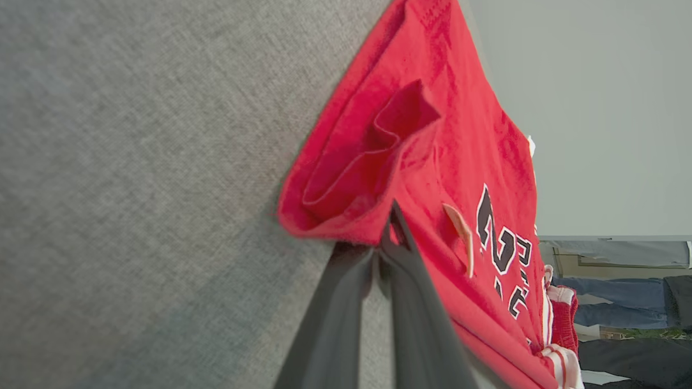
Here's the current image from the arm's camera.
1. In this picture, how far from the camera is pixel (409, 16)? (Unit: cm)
14.4 centimetres
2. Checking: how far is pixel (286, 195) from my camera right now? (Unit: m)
0.101 metres
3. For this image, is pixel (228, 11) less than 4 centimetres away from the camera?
no
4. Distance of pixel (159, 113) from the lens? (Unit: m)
0.077 metres
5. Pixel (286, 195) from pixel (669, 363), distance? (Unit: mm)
1533 millimetres
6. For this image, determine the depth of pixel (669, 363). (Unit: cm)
96.4 centimetres
